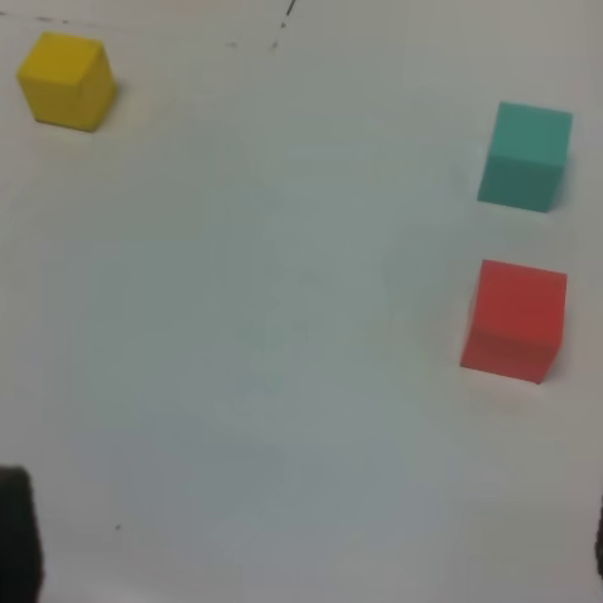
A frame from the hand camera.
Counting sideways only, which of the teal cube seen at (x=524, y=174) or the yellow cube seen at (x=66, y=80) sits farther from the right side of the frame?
the yellow cube

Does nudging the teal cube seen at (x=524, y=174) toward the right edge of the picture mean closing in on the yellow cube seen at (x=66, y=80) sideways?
no

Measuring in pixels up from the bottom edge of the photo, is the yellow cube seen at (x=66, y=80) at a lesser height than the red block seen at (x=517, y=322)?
no

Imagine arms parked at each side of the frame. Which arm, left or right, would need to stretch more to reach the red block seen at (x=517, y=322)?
left

